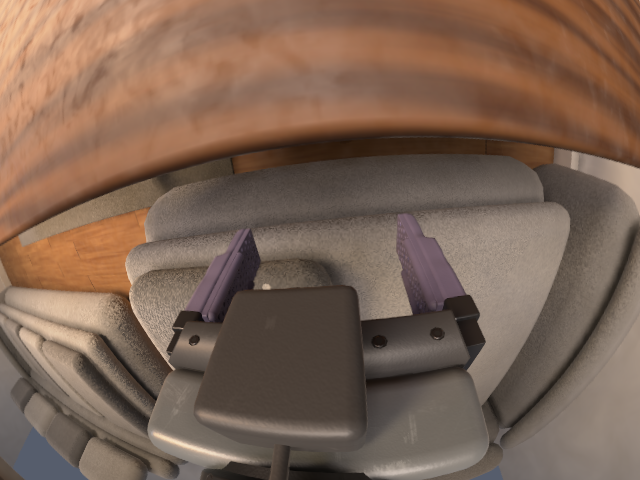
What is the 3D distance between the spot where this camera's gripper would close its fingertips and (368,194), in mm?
469

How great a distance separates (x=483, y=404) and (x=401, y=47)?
62.80 inches

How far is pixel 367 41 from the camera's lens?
9.2 cm

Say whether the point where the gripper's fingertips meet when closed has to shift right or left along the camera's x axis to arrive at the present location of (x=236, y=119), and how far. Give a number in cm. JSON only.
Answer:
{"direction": "left", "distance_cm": 4.6}

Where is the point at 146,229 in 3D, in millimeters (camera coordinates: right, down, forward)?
(-571, -35, 654)

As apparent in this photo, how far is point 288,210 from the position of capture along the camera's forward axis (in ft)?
2.00

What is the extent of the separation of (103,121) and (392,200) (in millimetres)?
595

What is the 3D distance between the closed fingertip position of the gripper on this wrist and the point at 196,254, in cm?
45.3

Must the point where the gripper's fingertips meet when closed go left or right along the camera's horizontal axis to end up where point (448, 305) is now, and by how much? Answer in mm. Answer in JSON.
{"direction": "right", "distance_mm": 45}

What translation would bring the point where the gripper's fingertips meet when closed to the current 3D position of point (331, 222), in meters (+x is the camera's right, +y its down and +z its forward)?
(0.022, -0.037, 0.362)

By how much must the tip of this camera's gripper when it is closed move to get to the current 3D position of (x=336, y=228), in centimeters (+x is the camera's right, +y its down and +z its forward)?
(3.1, -2.3, 34.4)

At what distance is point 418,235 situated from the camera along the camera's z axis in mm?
122

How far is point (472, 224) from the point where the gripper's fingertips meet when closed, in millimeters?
469

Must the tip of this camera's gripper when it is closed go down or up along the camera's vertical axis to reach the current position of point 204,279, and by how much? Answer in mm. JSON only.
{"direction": "down", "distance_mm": 21}

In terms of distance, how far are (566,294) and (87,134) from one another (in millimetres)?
1208

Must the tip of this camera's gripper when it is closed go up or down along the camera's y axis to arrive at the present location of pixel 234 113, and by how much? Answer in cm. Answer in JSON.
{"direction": "up", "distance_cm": 6.5}

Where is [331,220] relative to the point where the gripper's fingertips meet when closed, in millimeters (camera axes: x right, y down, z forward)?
(22, -42, 369)

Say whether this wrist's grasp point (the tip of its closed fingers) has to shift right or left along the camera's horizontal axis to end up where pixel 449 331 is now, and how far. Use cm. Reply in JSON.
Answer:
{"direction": "right", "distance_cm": 3.6}

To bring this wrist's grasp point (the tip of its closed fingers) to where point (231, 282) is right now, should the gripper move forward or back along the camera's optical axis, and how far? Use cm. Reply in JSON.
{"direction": "back", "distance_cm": 4.2}

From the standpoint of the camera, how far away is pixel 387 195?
0.59m
